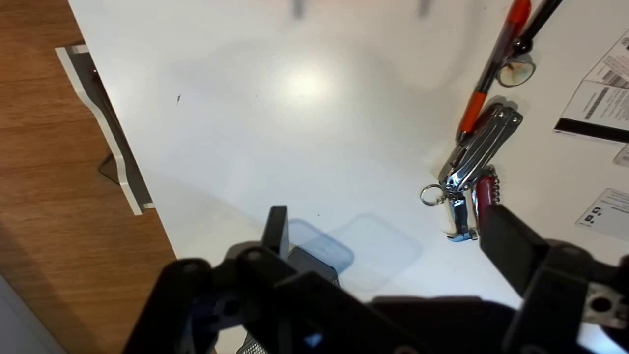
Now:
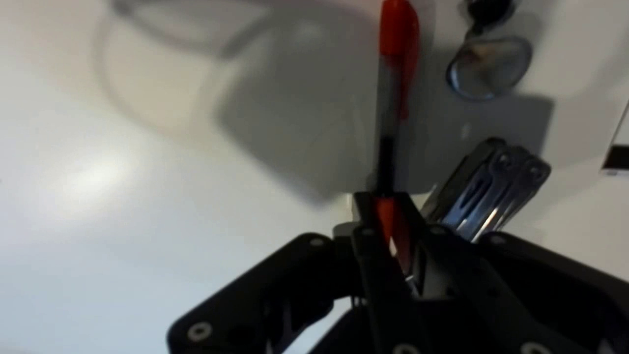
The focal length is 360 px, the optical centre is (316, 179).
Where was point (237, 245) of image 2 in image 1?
[367, 146]
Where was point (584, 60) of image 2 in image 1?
[556, 75]
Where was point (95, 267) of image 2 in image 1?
[286, 150]
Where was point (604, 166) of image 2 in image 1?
[555, 127]
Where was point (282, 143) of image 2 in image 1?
[409, 95]
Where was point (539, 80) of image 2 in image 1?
[535, 81]
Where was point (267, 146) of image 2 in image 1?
[401, 95]
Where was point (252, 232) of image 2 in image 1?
[377, 140]
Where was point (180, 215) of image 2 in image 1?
[344, 126]
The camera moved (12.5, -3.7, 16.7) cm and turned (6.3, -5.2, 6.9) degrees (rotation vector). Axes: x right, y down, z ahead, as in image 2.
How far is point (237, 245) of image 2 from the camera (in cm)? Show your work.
Same point in image 1: (367, 146)
Lens distortion: small
With the camera's turn undone = (367, 146) rotated by (-6.3, 5.2, -6.9) degrees = (398, 177)
Parallax in x = 398 − 237 = 161 px
Pixels from centre = 398 − 316 = 82 px
Depth = (focal length × move right − pixels from centre × move ahead) / parallax = (360 × 12.5 − 82 × 16.7) / 161 = (4500 − 1369.4) / 161 = 3130.6 / 161 = 19.4 cm
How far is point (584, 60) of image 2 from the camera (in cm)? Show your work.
Same point in image 1: (556, 75)
Lens distortion: small
With the camera's turn undone = (556, 75) rotated by (-6.3, 5.2, -6.9) degrees = (585, 81)
Parallax in y = 81 − 60 = 21 px
Pixels from centre = 81 − 179 = -98 px
Depth = (focal length × move down − pixels from centre × move ahead) / parallax = (360 × (-3.7) − (-98) × 16.7) / 21 = (-1332 − (-1636.6)) / 21 = 304.6 / 21 = 14.5 cm
